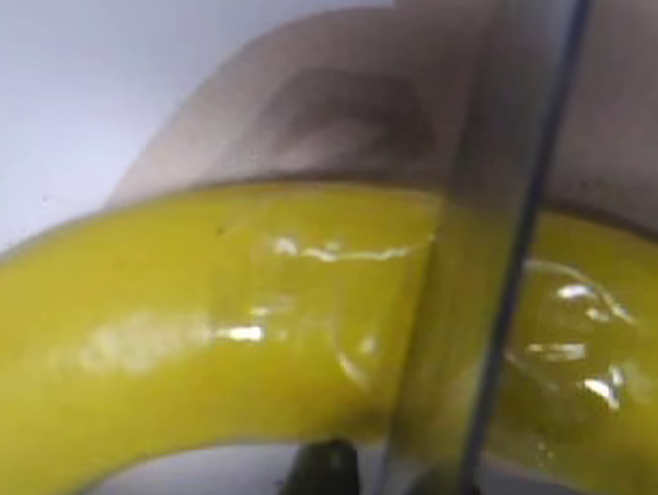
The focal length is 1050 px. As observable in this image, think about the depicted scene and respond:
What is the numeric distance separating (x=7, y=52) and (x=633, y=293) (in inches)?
3.99

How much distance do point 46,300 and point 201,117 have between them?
4.3 cm

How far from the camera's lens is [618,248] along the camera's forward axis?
13.6cm

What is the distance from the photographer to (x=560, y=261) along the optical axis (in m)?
0.132

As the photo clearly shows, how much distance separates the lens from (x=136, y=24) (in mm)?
165

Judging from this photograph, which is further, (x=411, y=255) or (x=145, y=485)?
(x=145, y=485)

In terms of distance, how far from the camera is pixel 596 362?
0.128 metres

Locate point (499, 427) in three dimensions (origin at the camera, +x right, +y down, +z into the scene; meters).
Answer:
(0.022, 0.023, 0.133)

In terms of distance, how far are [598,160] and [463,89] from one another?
0.92 inches

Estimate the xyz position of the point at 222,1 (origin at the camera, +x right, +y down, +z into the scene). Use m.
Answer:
(-0.016, -0.038, 0.164)

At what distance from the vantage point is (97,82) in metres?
0.165

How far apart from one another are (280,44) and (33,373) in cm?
6.3

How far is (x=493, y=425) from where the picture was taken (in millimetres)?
134

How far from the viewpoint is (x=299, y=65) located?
0.163 meters

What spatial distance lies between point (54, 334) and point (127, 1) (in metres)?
0.058

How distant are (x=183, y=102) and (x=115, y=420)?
0.053 metres

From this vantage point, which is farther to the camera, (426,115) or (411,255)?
(426,115)

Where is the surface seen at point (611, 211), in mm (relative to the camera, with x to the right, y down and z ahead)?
(43, -5, 160)

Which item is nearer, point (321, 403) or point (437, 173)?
point (321, 403)

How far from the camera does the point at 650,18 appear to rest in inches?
6.32

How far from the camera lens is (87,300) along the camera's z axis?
0.440ft
